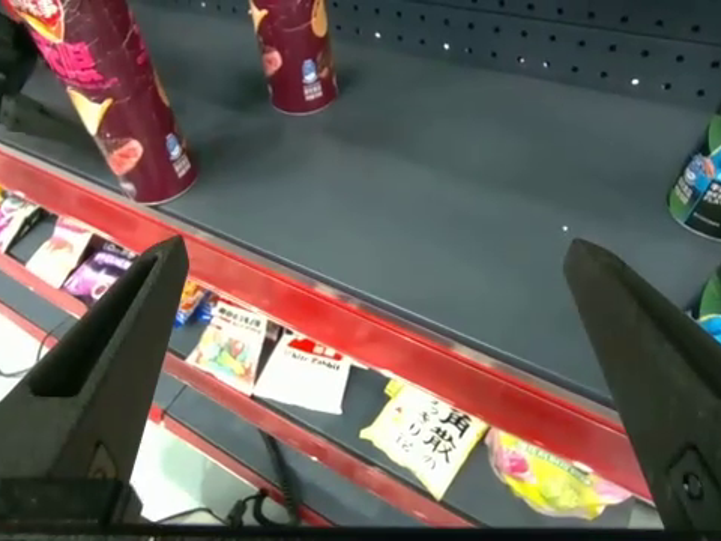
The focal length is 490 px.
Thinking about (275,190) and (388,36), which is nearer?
(275,190)

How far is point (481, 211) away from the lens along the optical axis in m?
0.362

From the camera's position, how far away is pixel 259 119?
454 mm

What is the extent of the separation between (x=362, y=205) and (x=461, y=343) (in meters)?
0.133

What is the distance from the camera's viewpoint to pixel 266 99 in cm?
47.4

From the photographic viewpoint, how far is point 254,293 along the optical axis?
0.354m

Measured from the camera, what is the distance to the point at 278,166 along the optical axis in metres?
0.409

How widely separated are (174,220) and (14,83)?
18.2cm

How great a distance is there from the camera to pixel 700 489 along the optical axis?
80 mm

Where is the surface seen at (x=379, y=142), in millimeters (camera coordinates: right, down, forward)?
(15, -109, 420)

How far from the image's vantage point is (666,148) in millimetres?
394

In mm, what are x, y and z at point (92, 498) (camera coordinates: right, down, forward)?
(-34, 29, 61)

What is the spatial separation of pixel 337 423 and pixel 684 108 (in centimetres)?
53.9

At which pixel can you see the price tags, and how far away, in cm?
(293, 368), 72.2 cm

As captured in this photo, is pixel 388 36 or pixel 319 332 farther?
pixel 388 36

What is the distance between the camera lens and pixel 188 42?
573 mm

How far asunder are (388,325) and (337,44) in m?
0.358

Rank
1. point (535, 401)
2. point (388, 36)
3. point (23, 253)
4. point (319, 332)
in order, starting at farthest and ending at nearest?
point (23, 253) → point (388, 36) → point (319, 332) → point (535, 401)
